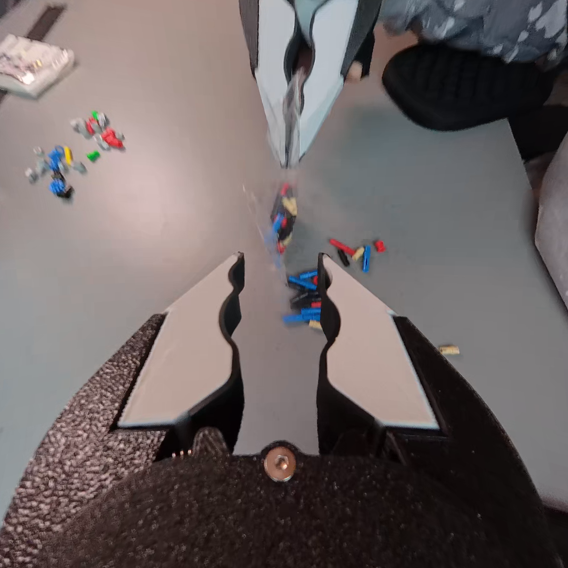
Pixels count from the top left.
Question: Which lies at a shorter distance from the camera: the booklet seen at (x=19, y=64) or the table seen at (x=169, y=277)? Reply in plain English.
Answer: The table, by the look of it.

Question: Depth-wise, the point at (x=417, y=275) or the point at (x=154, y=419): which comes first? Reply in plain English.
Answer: It's the point at (x=154, y=419).

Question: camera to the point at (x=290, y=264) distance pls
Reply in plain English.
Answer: 23.9 centimetres.

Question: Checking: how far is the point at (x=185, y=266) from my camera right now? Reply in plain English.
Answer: It's 24.0 centimetres away.

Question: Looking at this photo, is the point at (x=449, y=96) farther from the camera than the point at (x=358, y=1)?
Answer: yes

